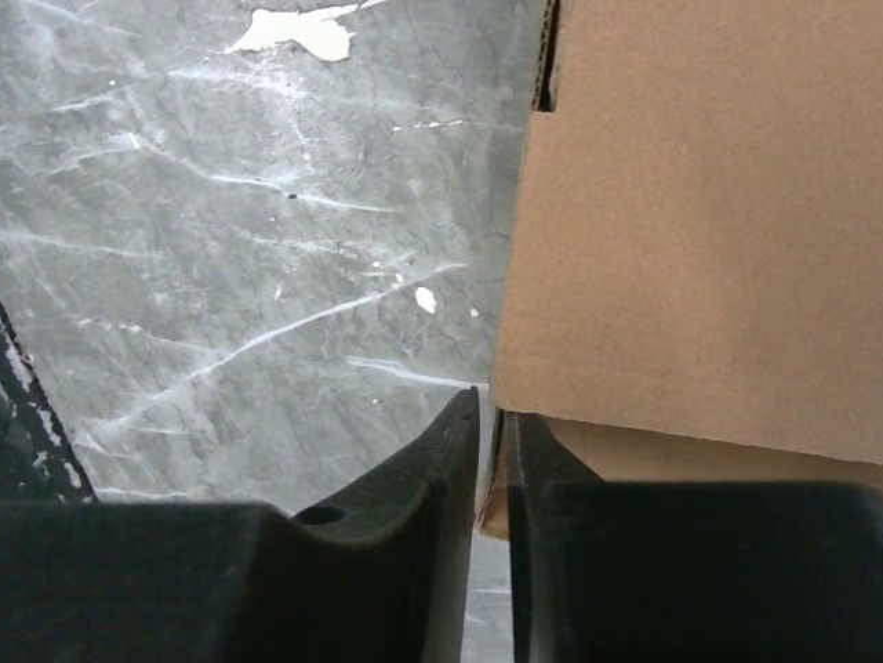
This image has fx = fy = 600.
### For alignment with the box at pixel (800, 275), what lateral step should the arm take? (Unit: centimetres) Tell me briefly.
Close to 6.2 cm right.

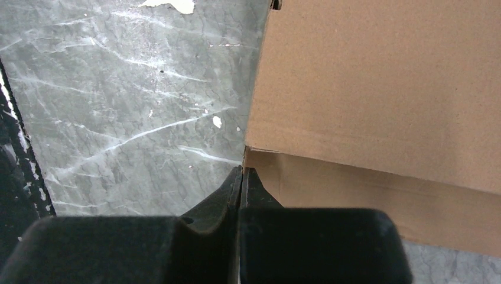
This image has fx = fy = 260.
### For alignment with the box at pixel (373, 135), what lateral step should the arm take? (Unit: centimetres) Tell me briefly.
Close to 6.1 cm right.

